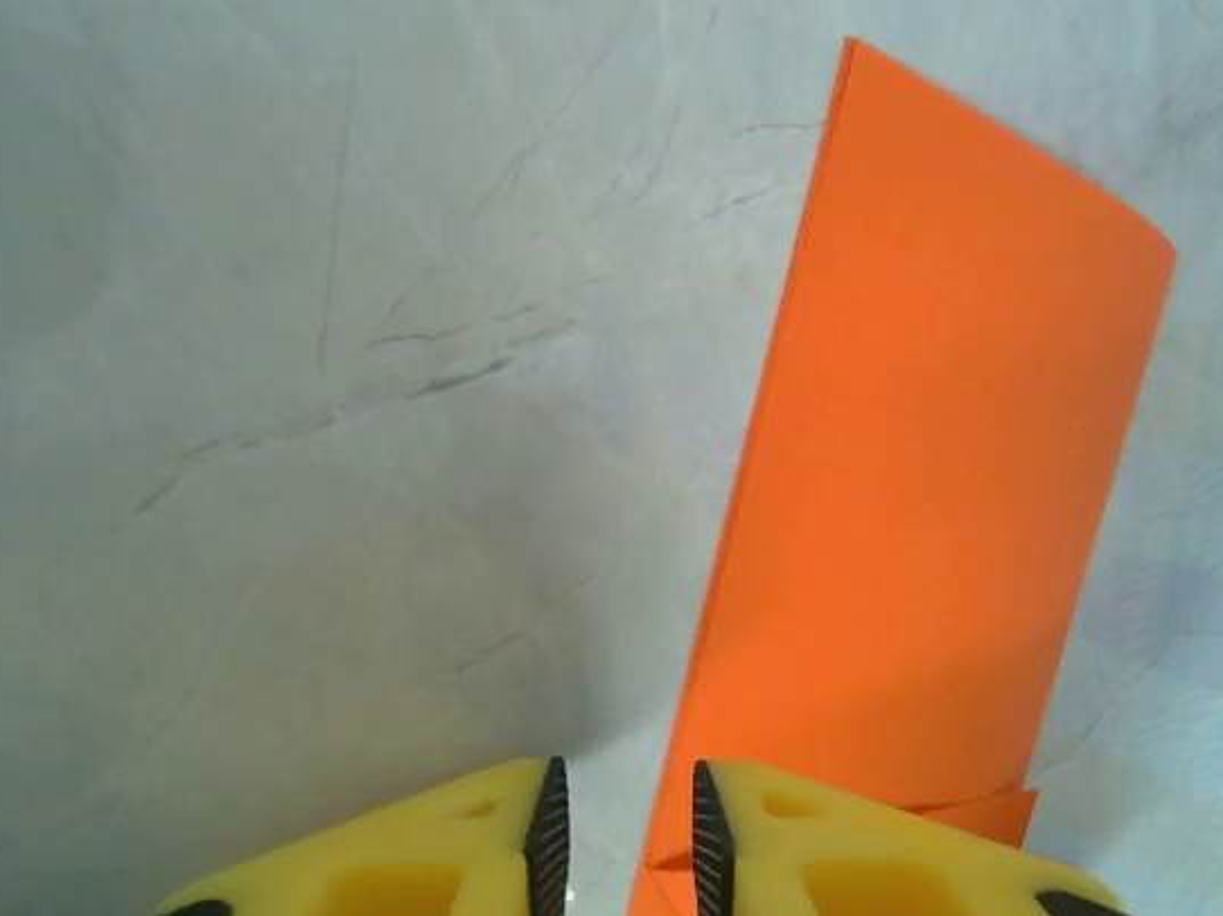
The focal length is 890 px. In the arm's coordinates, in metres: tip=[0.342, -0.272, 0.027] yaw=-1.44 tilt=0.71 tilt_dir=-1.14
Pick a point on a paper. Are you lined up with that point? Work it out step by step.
Paper: at (928, 445)
Where the gripper would land, going straight down: (585, 773)
Offset right in the picture ≈ 0.059 m
Offset up in the picture ≈ 0.029 m
Picture right, in the arm's axes = (cos(yaw), sin(yaw)) = (cos(-1.44), sin(-1.44)) = (0.130, -0.991)
Picture up, in the arm's axes = (-sin(yaw), cos(yaw)) = (0.991, 0.130)
Move = offset right * picture right + offset up * picture up = 0.059 * (0.130, -0.991) + 0.029 * (0.991, 0.130) = (0.036, -0.055) m
Goal = tip + move = (0.342, -0.272) + (0.036, -0.055) = (0.378, -0.327) m
Distance to move = sqrt(0.036^2 + (-0.055)^2) = 0.066 m
Lined up (within 0.02 m)? 0.066 >= 0.02, so no
